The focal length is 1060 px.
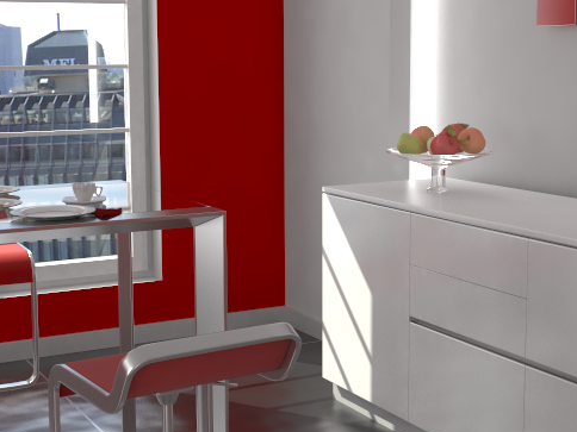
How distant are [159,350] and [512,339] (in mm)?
1574

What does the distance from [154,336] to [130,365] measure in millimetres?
3262

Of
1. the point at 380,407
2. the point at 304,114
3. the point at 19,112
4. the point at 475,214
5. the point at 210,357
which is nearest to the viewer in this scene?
the point at 210,357

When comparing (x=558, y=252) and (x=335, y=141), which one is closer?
(x=558, y=252)

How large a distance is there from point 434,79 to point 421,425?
162cm

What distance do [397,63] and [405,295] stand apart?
1255 mm

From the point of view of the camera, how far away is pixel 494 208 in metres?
3.58

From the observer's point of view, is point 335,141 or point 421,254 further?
point 335,141

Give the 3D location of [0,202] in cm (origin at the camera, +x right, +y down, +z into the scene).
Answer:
(-78, -4, 286)

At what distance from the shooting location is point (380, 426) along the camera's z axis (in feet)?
13.2

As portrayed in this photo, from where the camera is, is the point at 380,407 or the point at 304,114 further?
the point at 304,114

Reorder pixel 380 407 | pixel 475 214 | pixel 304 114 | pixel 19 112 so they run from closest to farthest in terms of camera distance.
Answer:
1. pixel 475 214
2. pixel 380 407
3. pixel 19 112
4. pixel 304 114

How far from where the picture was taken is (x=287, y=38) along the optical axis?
17.5 ft

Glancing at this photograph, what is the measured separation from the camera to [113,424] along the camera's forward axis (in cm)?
406

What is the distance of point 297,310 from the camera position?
5.46 m

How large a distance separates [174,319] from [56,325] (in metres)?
0.60

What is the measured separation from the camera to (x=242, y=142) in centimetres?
533

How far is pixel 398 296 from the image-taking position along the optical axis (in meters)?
3.79

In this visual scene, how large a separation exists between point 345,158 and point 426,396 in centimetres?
155

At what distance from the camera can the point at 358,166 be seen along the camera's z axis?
4.84 m

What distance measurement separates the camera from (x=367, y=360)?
13.2ft

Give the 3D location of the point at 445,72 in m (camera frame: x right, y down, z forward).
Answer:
(0.68, -0.62, 4.56)

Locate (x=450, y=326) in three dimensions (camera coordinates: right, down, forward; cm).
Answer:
(54, 37, 354)
